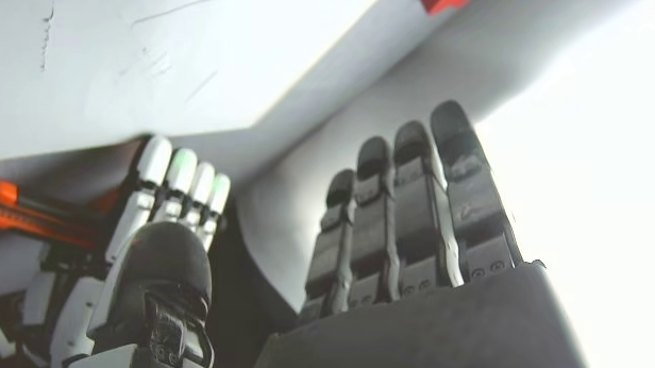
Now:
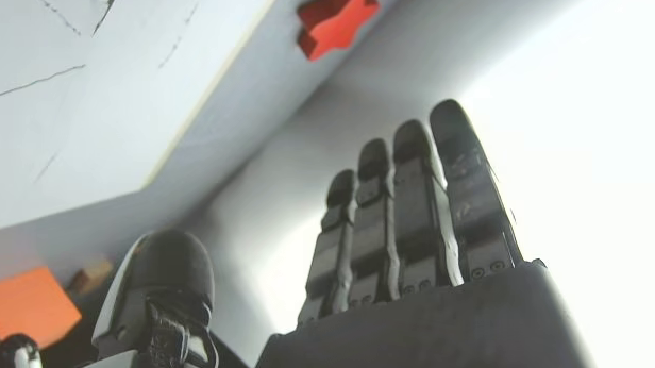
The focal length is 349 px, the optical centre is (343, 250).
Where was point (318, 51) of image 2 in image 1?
[440, 5]
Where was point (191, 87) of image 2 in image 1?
[330, 27]
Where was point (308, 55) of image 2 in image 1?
[429, 9]
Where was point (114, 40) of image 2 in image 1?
out of view
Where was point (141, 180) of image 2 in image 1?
[253, 119]
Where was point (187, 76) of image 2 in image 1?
[334, 14]
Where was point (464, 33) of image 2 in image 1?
[568, 3]
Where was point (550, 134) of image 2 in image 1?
[640, 111]
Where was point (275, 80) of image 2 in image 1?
[387, 33]
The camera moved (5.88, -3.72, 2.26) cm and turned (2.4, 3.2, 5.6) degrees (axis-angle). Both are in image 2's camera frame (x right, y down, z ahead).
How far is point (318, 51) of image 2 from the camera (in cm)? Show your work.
In image 1: (440, 5)
Lens distortion: small
With the camera's turn undone = (440, 5) rotated by (-2.4, -3.2, -5.6) degrees = (394, 22)
Parallax in x = 394 - 318 = 76 px
Pixels from centre = 394 - 343 = 51 px
Depth = (focal length · move right - pixels from centre · move ahead) / parallax = (349 · 5.88 - 51 · 2.26) / 76 = (2052.12 - 115.26) / 76 = 1936.86 / 76 = 25.5 cm
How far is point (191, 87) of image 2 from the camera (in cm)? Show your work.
In image 1: (330, 27)
Lens distortion: small
With the camera's turn undone = (330, 27) rotated by (-2.4, -3.2, -5.6) degrees = (290, 49)
Parallax in x = 290 - 191 = 99 px
Pixels from centre = 290 - 343 = -53 px
Depth = (focal length · move right - pixels from centre · move ahead) / parallax = (349 · 5.88 - (-53) · 2.26) / 99 = (2052.12 - (-119.78)) / 99 = 2171.9 / 99 = 21.9 cm
